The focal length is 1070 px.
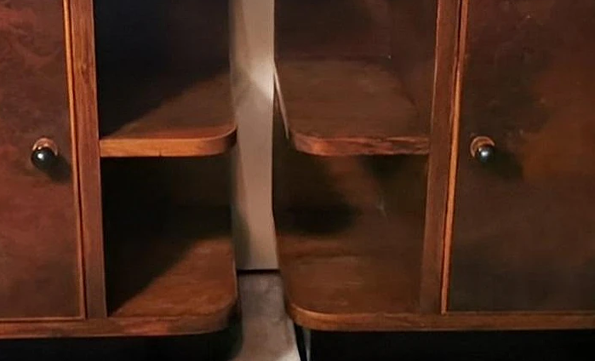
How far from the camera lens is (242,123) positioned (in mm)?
1801

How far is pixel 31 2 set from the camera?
128 cm

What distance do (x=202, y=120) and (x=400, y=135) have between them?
269 mm

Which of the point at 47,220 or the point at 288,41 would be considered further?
the point at 288,41

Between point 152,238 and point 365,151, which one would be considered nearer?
point 365,151

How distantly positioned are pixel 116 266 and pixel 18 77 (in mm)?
380

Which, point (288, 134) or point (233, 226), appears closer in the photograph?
point (288, 134)

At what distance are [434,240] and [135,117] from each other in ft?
1.43

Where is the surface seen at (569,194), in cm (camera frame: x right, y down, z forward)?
(36, 2, 144)

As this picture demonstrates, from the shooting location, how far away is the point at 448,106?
1383 mm

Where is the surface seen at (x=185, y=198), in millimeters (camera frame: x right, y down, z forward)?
(-188, 31, 1805)

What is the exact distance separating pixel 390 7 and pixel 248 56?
0.24 meters

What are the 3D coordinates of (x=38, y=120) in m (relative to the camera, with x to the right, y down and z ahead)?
(-0.33, -0.08, 1.35)

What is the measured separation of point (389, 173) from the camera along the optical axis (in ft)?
5.64

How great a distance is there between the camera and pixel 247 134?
1.81 m

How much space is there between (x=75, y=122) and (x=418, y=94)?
0.47m

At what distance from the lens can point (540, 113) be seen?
1393mm

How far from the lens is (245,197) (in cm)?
185

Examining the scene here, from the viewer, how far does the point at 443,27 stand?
52.8 inches

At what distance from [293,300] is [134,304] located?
0.22m

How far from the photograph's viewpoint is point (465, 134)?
140 centimetres
